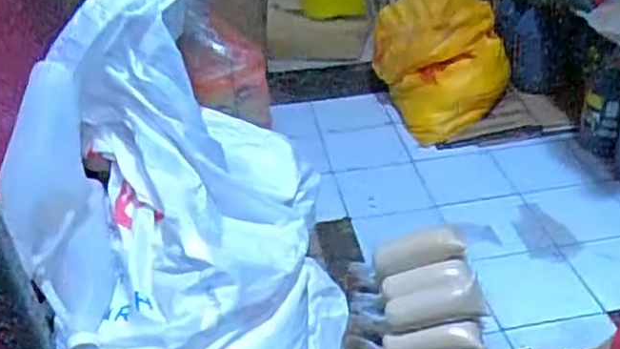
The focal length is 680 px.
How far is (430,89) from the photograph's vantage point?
1.77 m

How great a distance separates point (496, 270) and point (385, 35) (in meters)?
0.76

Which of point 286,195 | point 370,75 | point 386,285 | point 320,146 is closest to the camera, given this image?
point 386,285

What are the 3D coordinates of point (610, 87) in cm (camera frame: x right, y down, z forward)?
(70.1, -20.3, 157.4)

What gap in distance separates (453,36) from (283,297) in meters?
1.27

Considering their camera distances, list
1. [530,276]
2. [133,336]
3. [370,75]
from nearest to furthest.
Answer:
[133,336]
[530,276]
[370,75]

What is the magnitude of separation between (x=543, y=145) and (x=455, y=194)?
0.997ft

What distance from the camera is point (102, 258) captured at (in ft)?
2.48

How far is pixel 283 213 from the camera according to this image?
0.84m

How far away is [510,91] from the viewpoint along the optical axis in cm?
177.4

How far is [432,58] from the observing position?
1873 mm

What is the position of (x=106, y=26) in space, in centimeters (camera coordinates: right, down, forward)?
(-20.9, -15.1, 73.1)

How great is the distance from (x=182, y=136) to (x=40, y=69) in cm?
15.8

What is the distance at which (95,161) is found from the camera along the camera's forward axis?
0.84 m

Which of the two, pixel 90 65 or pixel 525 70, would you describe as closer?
pixel 90 65

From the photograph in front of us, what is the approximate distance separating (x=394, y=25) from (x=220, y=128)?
0.93 metres

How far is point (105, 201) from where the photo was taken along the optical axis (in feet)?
2.63

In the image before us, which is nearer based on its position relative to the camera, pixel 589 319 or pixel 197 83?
pixel 589 319

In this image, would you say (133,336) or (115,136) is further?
(115,136)

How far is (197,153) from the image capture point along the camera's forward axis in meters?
0.78

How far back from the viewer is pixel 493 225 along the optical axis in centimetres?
148.1

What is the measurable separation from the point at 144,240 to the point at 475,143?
1.16 m

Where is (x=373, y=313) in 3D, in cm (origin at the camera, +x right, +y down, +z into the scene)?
(9.4, 20.5, 99.4)
